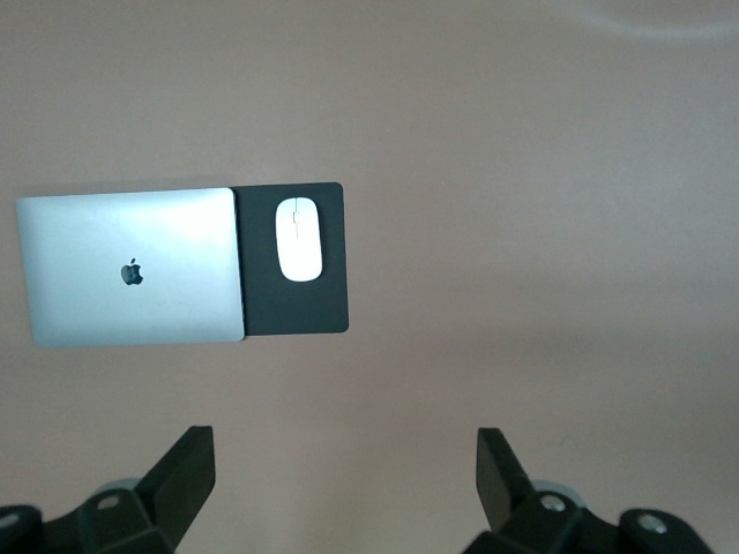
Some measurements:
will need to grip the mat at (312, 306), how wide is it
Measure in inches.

5.8in

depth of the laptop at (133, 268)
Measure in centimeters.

61.2cm

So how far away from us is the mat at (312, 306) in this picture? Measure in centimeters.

62.5cm

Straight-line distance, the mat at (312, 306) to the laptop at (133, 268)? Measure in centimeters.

25.1cm

